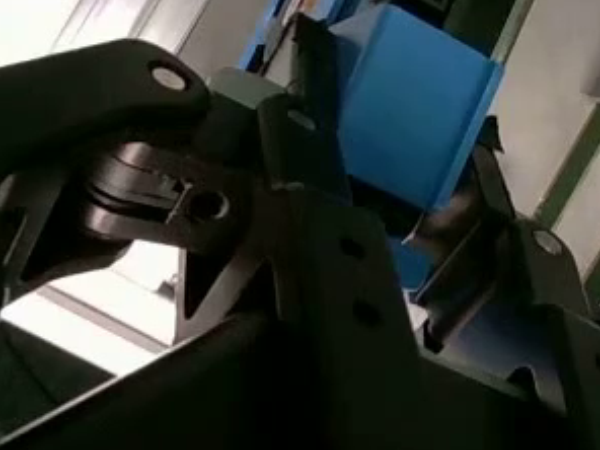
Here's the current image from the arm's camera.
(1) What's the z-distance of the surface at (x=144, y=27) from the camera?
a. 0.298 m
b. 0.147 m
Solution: a.
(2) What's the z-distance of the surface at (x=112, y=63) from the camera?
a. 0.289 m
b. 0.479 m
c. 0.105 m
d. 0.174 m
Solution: c.
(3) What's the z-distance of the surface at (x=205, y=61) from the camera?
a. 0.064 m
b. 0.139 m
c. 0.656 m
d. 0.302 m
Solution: d.
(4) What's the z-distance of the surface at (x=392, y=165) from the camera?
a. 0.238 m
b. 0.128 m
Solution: b.
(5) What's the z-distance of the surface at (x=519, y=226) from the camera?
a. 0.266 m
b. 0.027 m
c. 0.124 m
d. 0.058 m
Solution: c.
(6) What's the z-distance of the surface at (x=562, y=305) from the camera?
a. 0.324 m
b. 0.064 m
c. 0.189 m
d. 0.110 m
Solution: d.
